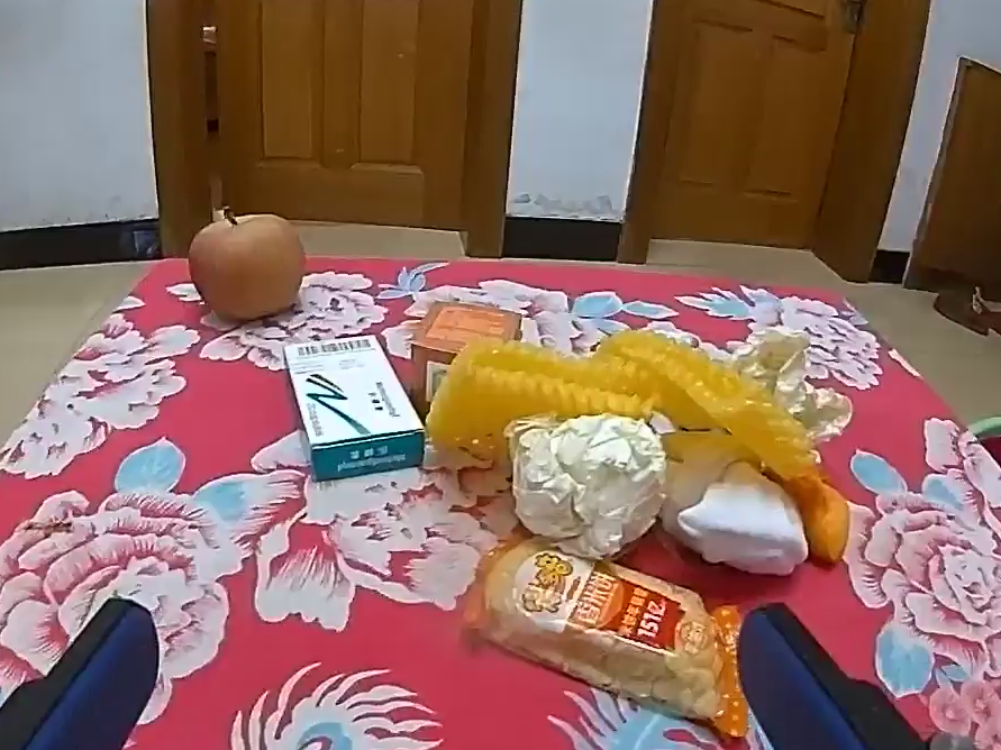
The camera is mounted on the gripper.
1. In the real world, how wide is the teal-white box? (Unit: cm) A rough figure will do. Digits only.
5
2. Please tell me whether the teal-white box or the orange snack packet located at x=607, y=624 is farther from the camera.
teal-white box
